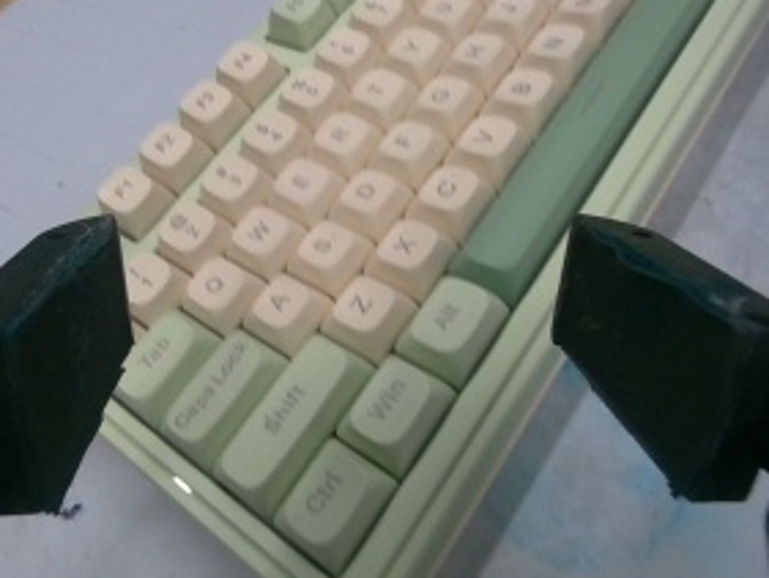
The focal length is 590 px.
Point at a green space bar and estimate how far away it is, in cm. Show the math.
Location: (524, 223)
Endpoints: (561, 106), (619, 143)
Span in the image = √((619 − 561)² + (143 − 106)²) = 69 px
Physical span ≈ 1.7 cm
Distance from the camera = focal length × physical span ÷ span in the image = 590 × 1.7 ÷ 69 = 14.5 cm
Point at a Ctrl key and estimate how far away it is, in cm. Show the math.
Location: (343, 491)
Endpoints: (304, 550), (363, 461)
Span in the image = √((363 − 304)² + (550 − 461)²) = 107 px
Physical span ≈ 2.1 cm
Distance from the camera = focal length × physical span ÷ span in the image = 590 × 2.1 ÷ 107 = 11.6 cm
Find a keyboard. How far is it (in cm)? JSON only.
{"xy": [458, 102], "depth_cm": 16.3}
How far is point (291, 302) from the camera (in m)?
0.146
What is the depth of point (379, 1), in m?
0.190
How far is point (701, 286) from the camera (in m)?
0.076
